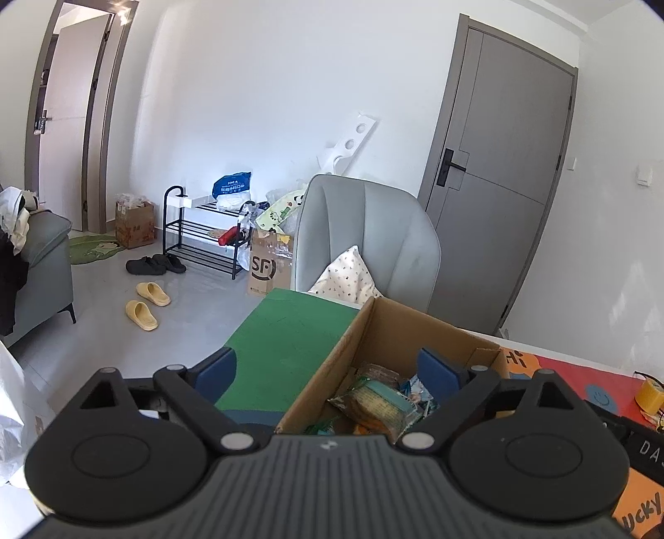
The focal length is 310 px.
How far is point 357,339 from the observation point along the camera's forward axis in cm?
30.1

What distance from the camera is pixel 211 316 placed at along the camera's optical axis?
62.88 inches

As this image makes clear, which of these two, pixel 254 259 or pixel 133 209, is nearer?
pixel 254 259

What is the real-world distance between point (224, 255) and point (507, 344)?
74.73 inches

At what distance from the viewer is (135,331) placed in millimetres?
1308

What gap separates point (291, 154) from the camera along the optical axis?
1.807m

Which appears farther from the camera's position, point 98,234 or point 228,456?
point 98,234

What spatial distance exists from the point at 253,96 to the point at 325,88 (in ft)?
1.563

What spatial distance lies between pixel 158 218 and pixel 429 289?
2.143 meters

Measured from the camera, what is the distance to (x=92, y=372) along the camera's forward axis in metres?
1.002

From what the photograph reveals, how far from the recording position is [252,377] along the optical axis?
0.313 metres

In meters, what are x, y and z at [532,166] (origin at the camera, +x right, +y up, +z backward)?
(1.268, 0.691, -1.518)

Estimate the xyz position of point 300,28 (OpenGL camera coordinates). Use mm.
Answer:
(-171, 1573, -1476)

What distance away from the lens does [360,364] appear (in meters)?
0.344

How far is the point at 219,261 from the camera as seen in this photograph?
205.0 centimetres

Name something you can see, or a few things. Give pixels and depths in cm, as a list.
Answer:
- grey chair (365, 241): 90.3 cm
- open cardboard box (399, 328): 31.5 cm
- green mat (286, 344): 37.9 cm

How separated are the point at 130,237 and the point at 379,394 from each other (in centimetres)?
234.8

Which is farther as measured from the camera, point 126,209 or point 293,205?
point 126,209
